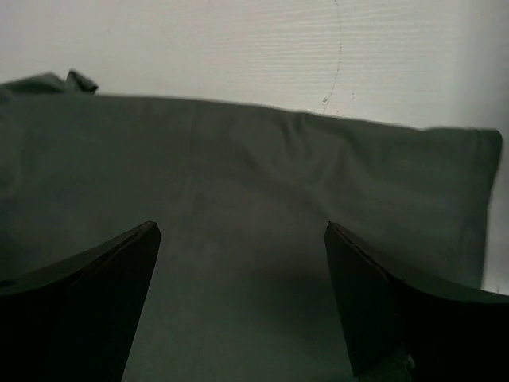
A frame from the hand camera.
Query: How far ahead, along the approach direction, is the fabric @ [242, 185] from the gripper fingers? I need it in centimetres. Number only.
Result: 10.2
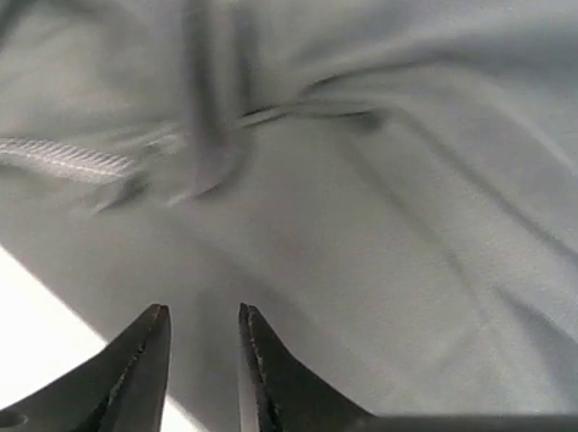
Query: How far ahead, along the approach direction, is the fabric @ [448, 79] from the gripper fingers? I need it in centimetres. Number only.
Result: 4.6
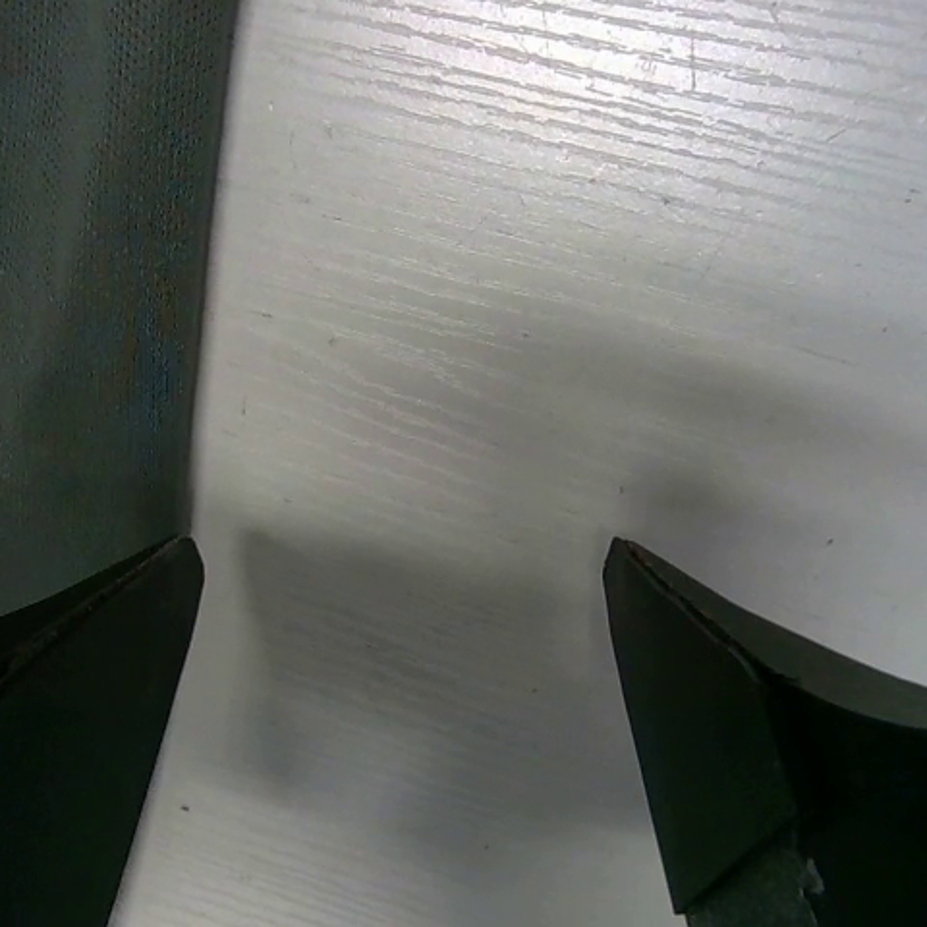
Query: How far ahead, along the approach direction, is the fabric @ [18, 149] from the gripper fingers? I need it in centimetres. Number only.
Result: 6.1
